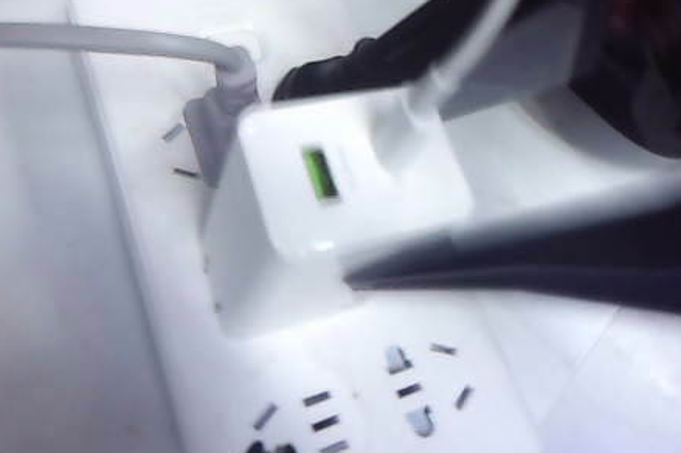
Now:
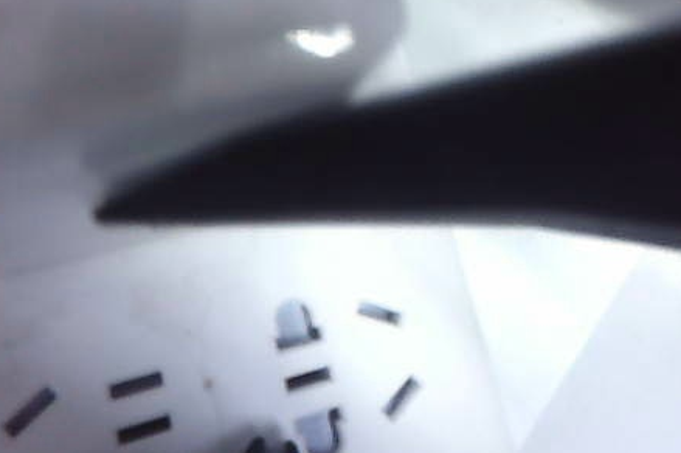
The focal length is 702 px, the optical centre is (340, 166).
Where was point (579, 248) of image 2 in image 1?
[571, 331]
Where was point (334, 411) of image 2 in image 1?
[426, 407]
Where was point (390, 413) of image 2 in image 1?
[458, 406]
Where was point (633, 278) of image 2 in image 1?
[608, 353]
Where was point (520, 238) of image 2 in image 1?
[532, 321]
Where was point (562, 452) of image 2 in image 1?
out of view
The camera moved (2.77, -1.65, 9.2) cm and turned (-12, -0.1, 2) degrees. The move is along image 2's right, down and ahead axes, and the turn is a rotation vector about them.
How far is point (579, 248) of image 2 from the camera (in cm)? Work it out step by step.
Same point in image 1: (571, 331)
Lens distortion: small
Without the rotation = (571, 331) rotated by (12, 0.1, -2) degrees = (569, 173)
Shift in y = 173 - 248 = -75 px
Pixels from centre = 173 - 166 = 7 px
Depth = (focal length × move down - pixels from centre × move ahead) / shift = (702 × (-1.65) - 7 × 9.2) / (-75) = (-1158.3 - 64.4) / (-75) = -1222.7 / (-75) = 16.3 cm
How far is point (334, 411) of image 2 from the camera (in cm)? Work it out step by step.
Same point in image 1: (426, 407)
Lens distortion: small
Without the rotation = (426, 407) rotated by (12, 0.1, -2) degrees = (429, 249)
Shift in y = 249 - 411 = -162 px
Pixels from centre = 249 - 166 = 83 px
Depth = (focal length × move down - pixels from centre × move ahead) / shift = (702 × (-1.65) - 83 × 9.2) / (-162) = (-1158.3 - 763.6) / (-162) = -1921.9 / (-162) = 11.9 cm
